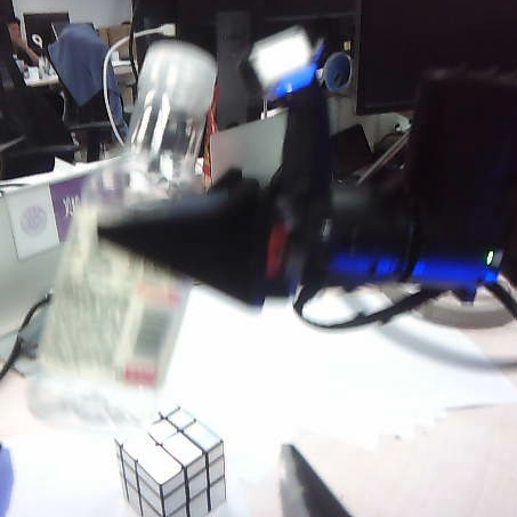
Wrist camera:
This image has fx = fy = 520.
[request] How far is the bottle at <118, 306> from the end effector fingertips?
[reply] 16.4 cm
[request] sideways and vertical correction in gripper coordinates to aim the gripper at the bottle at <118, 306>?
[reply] left: 2.9 cm, down: 7.2 cm
